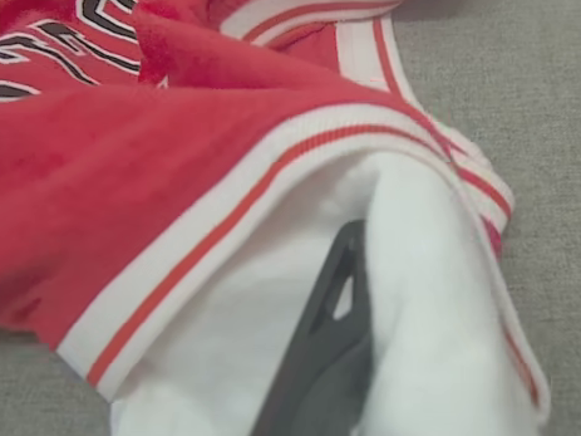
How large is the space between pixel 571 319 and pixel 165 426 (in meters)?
0.093

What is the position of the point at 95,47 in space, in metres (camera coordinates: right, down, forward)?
(-0.066, -0.058, 0.215)

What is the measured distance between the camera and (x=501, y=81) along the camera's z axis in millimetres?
194

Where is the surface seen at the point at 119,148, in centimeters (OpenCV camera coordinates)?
(-3.4, -1.4, 13.1)

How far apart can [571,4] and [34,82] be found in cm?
18.3

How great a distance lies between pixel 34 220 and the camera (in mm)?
137

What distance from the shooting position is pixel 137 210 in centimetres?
12.9

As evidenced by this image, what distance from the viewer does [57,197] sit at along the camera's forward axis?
0.135 metres

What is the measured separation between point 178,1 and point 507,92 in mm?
107

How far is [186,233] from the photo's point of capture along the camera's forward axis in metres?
0.124

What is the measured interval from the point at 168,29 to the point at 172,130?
0.190ft

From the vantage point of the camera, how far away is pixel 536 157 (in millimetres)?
172

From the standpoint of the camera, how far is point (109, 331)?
134 millimetres

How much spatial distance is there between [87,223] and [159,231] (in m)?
0.017

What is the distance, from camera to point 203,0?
0.193m

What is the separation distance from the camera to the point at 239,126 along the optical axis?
120 mm

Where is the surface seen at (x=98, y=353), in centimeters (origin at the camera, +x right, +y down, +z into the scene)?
(-3.8, 2.7, 13.6)
